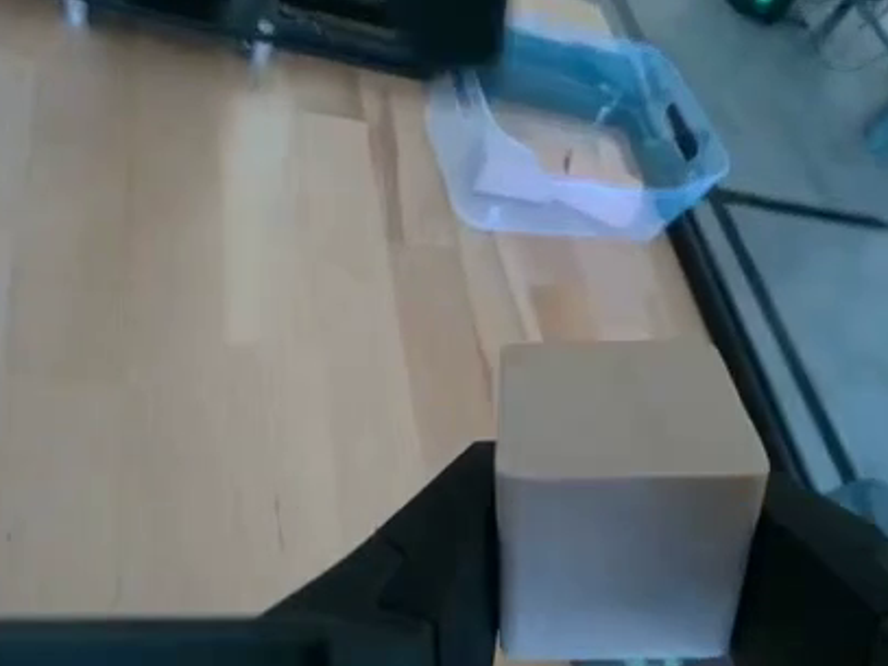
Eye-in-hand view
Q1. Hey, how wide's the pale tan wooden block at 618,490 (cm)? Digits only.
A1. 3.0

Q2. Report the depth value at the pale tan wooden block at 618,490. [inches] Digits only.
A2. 3.0

